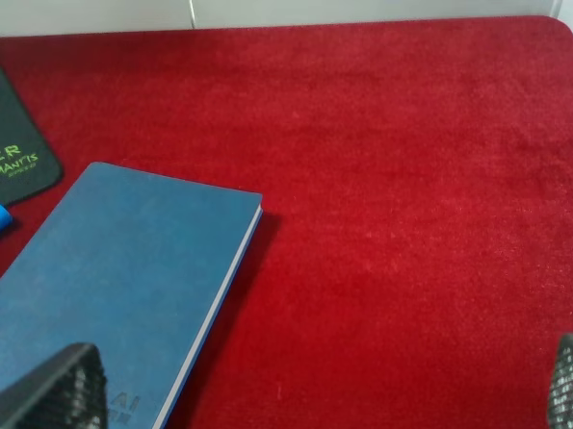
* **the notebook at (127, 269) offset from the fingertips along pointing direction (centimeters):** 28.3
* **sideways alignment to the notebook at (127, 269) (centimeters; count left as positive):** 12.5
